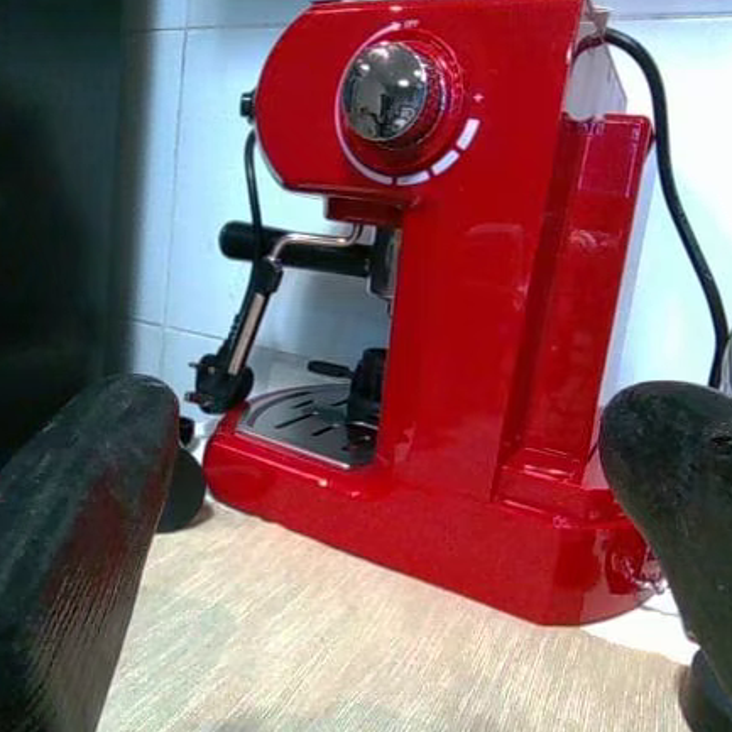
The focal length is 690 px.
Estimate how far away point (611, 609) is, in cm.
32.5
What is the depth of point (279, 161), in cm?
36.4
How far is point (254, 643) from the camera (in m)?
0.27
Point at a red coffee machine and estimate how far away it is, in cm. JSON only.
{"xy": [458, 129], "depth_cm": 30.9}
